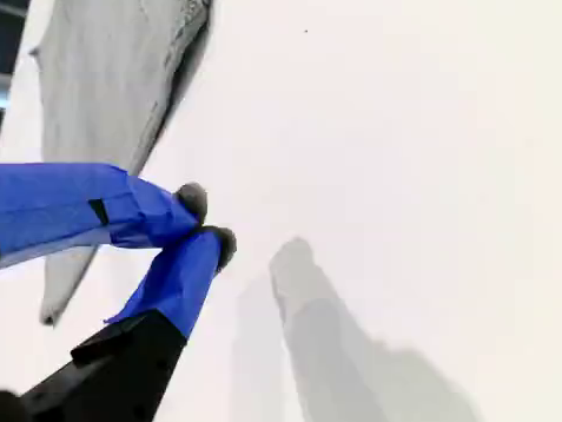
> How much distance separates the camera from the spot at (x=179, y=57)?
20.8 cm
> Work out how far the spot at (x=526, y=179) is from the camera's viewpoint.
9.5 cm
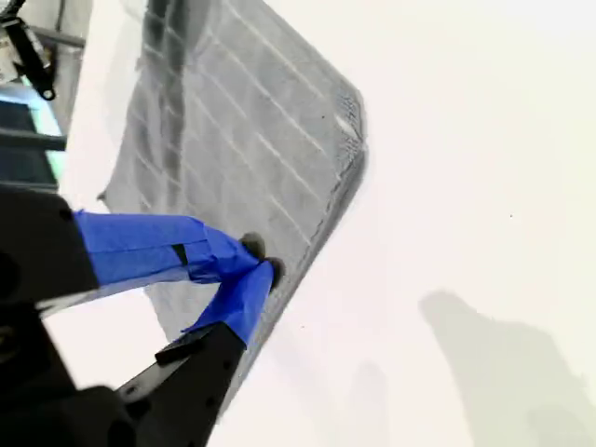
> How much distance separates the camera from the spot at (x=540, y=55)?
16.9 cm
> Work out how far the spot at (x=513, y=72) is from the camera's viewpoint.
17.7 cm
